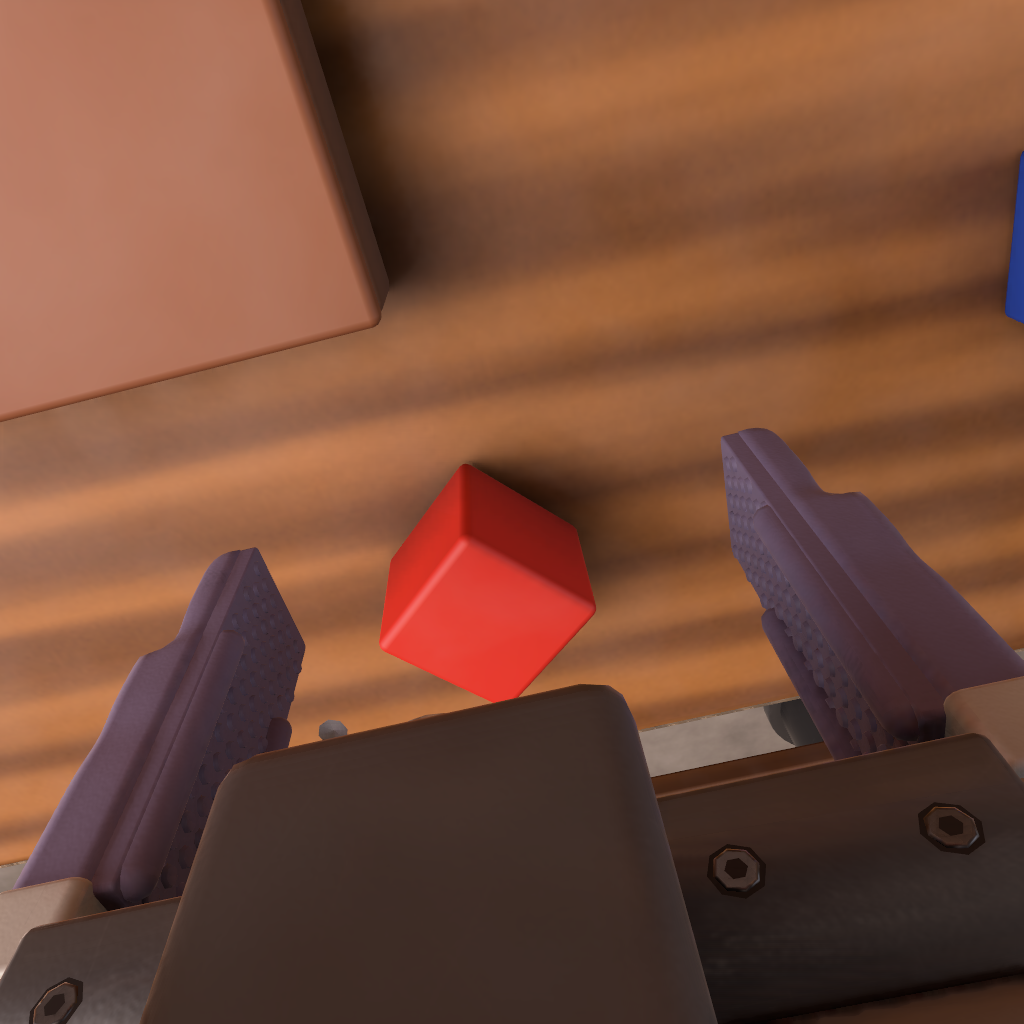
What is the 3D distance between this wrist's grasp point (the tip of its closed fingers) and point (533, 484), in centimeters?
10.6

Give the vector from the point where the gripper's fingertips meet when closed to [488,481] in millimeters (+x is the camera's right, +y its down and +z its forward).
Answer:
(-5, -18, 95)

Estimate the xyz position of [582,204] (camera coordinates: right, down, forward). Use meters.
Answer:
(0.020, -0.089, 0.218)

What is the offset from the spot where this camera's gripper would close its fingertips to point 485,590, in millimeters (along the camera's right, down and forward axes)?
(-5, 16, 65)

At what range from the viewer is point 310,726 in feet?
1.03

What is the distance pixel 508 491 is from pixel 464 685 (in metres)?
0.07

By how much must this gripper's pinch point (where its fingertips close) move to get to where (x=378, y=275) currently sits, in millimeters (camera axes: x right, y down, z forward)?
(-34, -72, 47)

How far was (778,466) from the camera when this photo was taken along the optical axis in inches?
5.20

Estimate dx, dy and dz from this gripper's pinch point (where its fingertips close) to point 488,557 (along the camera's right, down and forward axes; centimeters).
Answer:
(-0.4, 0.6, 5.9)

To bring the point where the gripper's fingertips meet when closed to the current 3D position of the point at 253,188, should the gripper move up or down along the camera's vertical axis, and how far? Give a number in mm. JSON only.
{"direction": "up", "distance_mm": 83}

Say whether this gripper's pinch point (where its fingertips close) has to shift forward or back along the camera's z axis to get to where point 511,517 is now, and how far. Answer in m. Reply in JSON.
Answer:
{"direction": "forward", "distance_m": 0.084}

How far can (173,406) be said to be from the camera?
24.1 centimetres

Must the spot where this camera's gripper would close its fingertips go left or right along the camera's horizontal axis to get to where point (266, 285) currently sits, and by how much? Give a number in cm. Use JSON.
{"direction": "left", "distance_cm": 5.8}

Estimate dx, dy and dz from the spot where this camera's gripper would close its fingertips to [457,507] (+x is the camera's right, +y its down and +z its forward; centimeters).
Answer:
(-1.4, -0.9, 7.4)

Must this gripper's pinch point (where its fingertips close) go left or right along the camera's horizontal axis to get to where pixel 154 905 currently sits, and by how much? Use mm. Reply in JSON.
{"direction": "left", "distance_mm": 32}

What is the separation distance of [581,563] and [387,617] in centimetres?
6.5

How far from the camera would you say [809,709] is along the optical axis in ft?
0.39

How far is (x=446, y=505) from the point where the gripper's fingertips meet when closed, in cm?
8.9

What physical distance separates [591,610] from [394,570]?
0.07 m

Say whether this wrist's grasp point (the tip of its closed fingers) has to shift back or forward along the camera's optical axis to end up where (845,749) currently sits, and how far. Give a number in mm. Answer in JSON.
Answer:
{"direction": "back", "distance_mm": 50}
